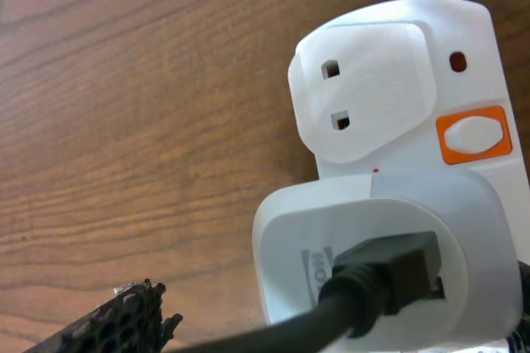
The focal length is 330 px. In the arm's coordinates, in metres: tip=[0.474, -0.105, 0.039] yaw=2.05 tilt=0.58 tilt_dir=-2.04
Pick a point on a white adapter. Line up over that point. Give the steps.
White adapter: at (407, 127)
Going straight down, the gripper lands at: (312, 301)
Error right in the image ≈ 0.025 m
Error up in the image ≈ 0.052 m
Image right, in the arm's axes = (cos(yaw), sin(yaw)) = (cos(2.05), sin(2.05)) = (-0.461, 0.887)
Image up, in the arm's axes = (-sin(yaw), cos(yaw)) = (-0.887, -0.461)
Move = error right × image right + error up × image up = 0.025 × (-0.461, 0.887) + 0.052 × (-0.887, -0.461) = (-0.058, -0.002) m
Target = tip + move = (0.474, -0.105) + (-0.058, -0.002) = (0.416, -0.107) m
Length of the move = √((-0.058)² + (-0.002)²) = 0.058 m
Already lined up (within 0.02 m)? 0.058 ≥ 0.02, so no
